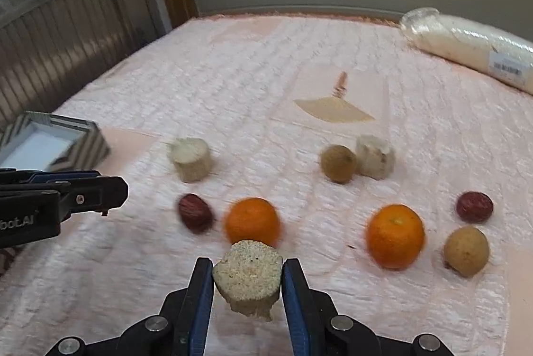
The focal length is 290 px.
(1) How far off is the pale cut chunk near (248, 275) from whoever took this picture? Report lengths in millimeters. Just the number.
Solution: 113
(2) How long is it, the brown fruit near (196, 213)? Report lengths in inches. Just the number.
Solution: 1
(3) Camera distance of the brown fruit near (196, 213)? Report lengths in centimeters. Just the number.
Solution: 18
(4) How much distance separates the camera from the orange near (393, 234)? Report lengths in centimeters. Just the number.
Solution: 13
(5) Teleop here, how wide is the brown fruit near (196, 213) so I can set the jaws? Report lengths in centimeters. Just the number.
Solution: 2
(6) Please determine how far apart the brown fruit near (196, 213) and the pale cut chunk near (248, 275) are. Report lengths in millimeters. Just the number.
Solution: 74
